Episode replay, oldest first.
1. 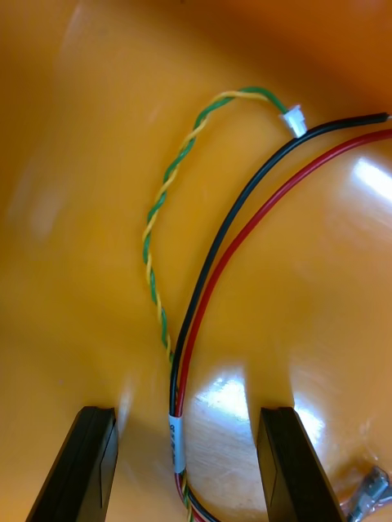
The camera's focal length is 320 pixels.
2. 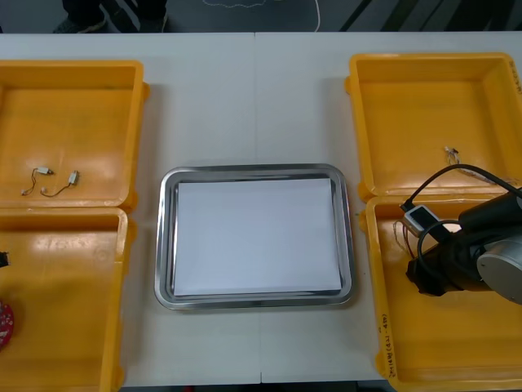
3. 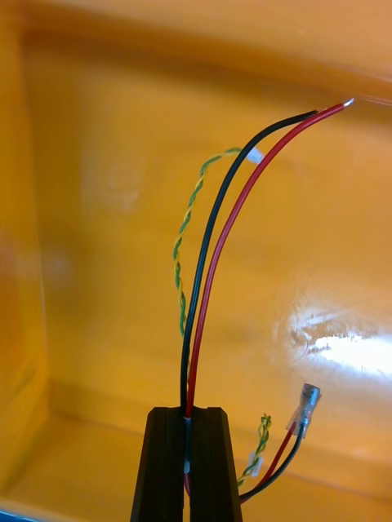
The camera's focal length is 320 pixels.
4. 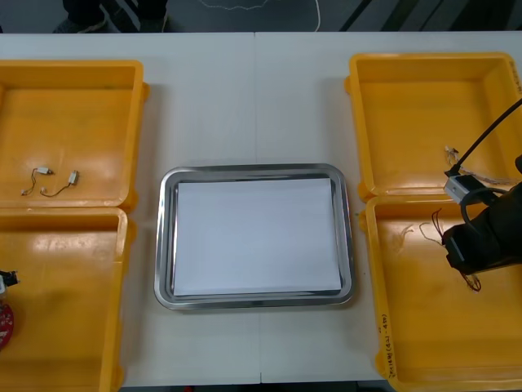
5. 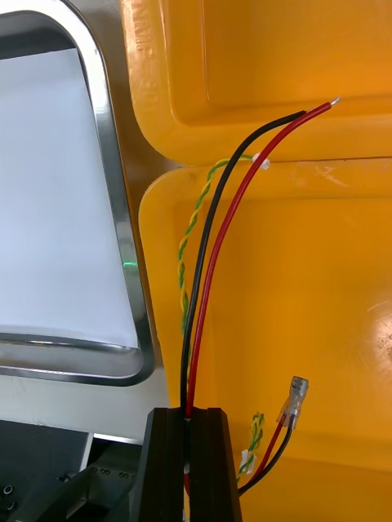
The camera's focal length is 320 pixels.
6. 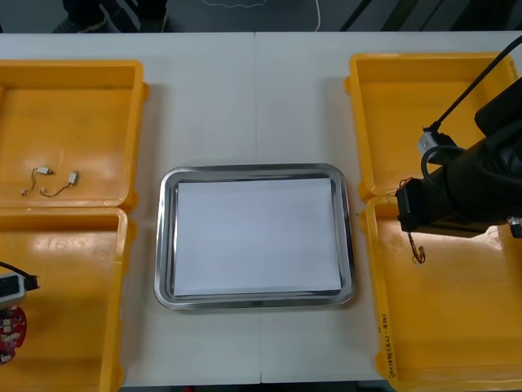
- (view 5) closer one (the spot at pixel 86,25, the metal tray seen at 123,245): the spot at pixel 86,25
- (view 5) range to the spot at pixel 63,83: 0.188 m
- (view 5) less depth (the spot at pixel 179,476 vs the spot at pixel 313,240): the spot at pixel 179,476
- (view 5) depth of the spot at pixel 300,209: 0.197 m
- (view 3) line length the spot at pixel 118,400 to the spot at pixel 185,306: 0.114 m
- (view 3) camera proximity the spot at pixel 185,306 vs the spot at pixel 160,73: the spot at pixel 160,73
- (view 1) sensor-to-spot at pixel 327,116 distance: 0.069 m
